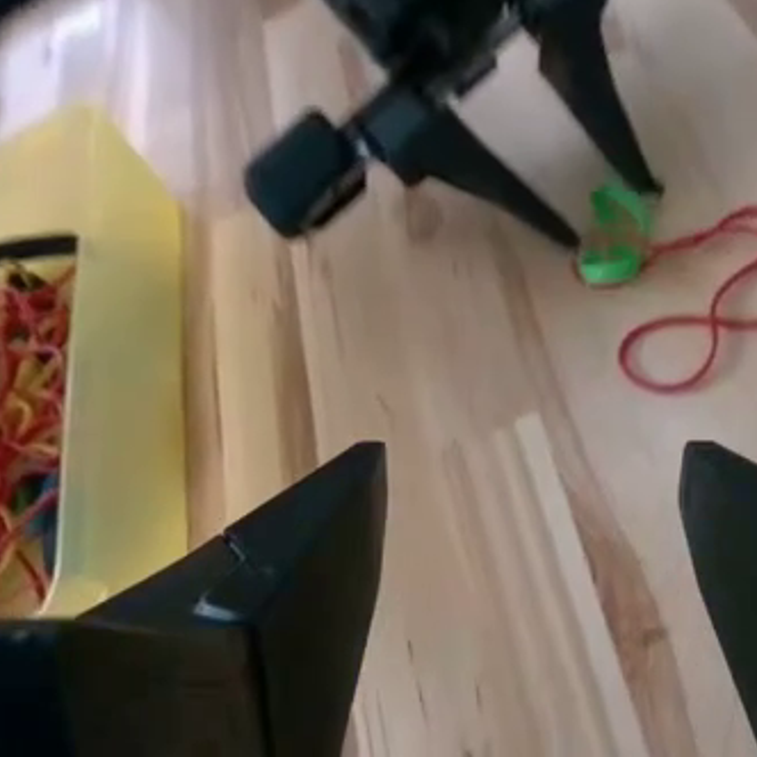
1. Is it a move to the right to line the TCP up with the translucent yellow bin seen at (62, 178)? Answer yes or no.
No.
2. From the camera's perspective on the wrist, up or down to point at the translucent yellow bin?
up
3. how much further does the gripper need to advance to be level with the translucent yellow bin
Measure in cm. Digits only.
27.8
